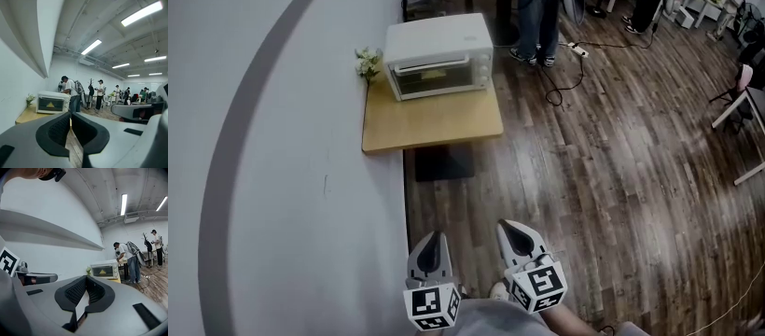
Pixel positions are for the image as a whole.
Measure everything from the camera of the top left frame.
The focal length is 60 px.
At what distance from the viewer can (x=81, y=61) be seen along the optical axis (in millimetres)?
4001

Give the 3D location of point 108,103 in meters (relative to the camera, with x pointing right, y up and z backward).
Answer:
(1.936, -1.563, -4.631)

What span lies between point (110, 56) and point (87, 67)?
1782 millimetres

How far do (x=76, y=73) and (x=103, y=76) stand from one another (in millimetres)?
2500

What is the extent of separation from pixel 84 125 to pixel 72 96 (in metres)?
1.750

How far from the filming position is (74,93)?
1782 millimetres

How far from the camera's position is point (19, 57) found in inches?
11.27

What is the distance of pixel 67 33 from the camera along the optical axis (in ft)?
6.027

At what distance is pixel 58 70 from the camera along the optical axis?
11.286 ft

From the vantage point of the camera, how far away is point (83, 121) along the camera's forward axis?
0.250ft

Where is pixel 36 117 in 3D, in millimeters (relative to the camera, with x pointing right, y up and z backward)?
(-504, -387, -475)

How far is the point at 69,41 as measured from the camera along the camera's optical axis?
238.0cm

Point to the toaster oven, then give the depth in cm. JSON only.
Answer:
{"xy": [52, 102], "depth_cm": 68.6}

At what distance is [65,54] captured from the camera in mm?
3680

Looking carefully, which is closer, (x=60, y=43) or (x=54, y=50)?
(x=60, y=43)

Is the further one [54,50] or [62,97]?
[54,50]

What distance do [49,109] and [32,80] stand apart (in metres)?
0.592
